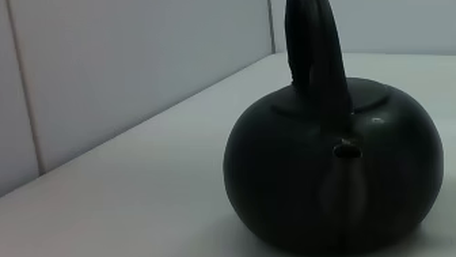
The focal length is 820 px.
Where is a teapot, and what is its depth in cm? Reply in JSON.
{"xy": [334, 159], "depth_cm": 39.3}
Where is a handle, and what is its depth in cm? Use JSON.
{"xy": [310, 21], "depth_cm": 44.5}
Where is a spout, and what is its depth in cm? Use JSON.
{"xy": [342, 189], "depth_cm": 41.9}
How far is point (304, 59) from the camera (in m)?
0.514
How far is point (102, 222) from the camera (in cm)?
56.4
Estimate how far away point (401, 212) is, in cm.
46.2
